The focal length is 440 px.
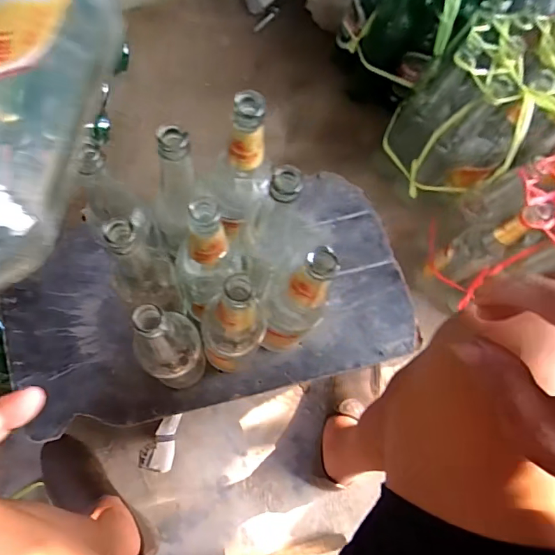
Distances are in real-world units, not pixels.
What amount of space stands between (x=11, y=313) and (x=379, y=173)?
0.735 metres

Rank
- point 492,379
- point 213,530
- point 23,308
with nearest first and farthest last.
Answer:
point 492,379 < point 23,308 < point 213,530

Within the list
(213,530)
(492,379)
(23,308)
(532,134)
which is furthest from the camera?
(532,134)

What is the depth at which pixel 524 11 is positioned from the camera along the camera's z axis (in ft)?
2.739

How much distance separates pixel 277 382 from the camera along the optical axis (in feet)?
1.941

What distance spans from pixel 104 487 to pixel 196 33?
95.4 cm

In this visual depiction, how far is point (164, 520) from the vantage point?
0.699 metres

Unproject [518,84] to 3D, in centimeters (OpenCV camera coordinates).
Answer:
(34.6, -26.8, 78.0)

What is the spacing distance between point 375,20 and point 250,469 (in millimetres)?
852

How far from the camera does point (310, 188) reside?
698 mm

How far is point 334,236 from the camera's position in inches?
26.69

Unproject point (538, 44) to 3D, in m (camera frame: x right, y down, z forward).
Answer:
(0.389, -0.338, 0.826)

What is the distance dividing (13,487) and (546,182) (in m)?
1.002

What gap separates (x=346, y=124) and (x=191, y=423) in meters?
0.697

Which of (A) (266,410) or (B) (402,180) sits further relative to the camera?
(B) (402,180)

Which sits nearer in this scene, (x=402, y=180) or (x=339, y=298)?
(x=339, y=298)

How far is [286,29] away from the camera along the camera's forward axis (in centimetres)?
110.8

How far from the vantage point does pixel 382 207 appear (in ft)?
3.187

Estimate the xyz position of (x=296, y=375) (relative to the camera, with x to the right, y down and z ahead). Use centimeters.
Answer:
(2.4, 14.0, 60.0)

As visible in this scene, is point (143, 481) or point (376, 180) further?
point (376, 180)

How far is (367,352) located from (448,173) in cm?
44.8

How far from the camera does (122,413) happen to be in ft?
1.802

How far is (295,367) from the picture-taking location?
0.601 m
